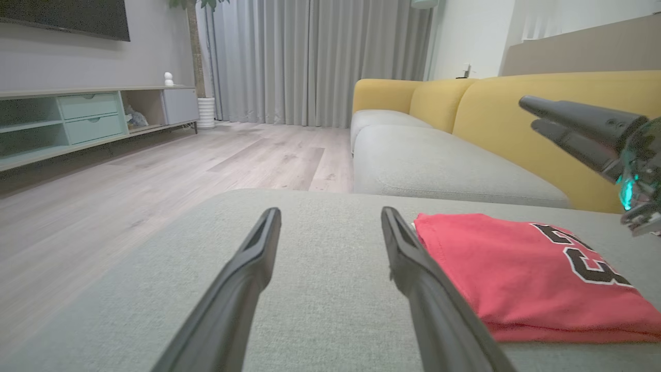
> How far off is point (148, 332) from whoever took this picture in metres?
0.20
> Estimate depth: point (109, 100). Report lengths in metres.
1.59
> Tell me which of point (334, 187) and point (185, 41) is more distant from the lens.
point (185, 41)
